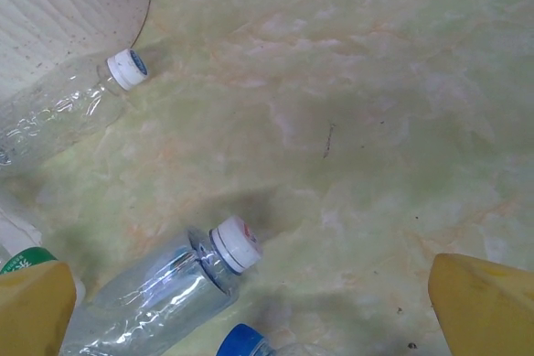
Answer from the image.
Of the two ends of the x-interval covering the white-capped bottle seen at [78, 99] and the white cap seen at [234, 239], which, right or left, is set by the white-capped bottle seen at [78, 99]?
left
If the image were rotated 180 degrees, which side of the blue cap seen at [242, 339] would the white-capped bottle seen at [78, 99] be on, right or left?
right
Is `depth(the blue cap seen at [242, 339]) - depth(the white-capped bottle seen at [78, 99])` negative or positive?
negative
